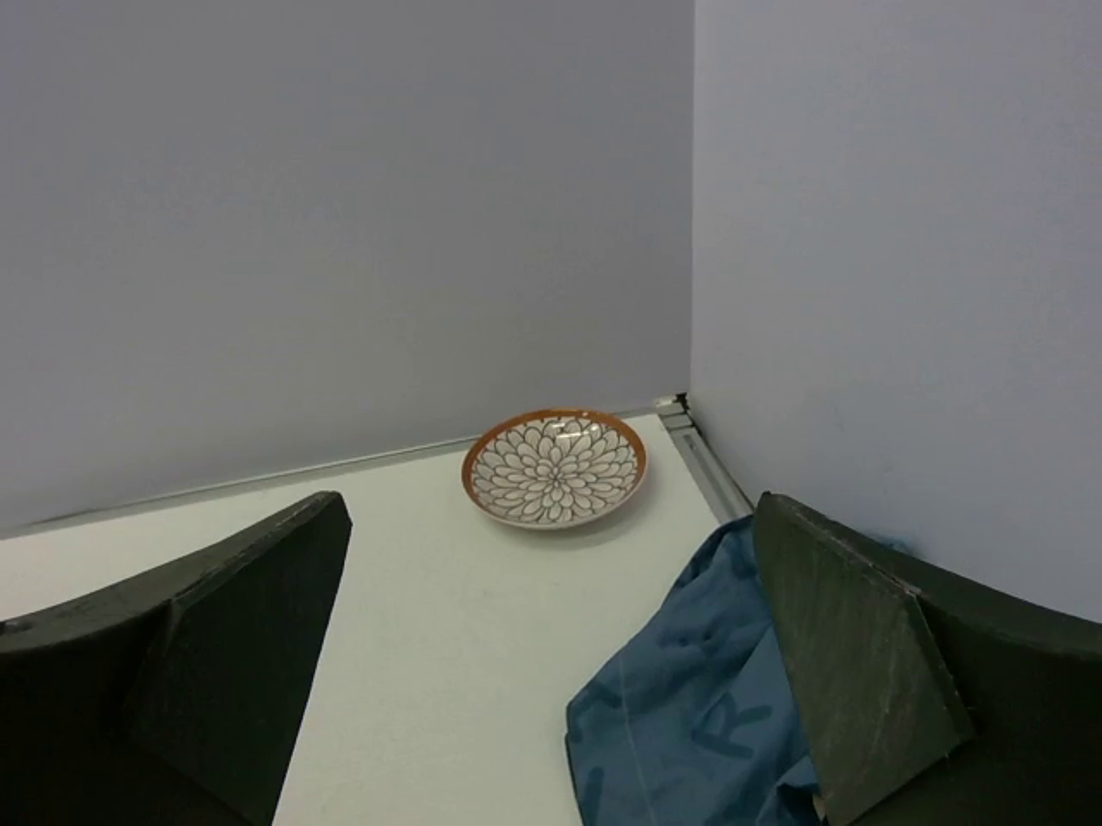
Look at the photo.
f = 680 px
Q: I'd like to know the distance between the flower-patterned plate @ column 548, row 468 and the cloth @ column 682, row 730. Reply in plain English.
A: Somewhere around 33.6 centimetres.
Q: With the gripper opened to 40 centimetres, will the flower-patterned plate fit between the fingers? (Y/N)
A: Y
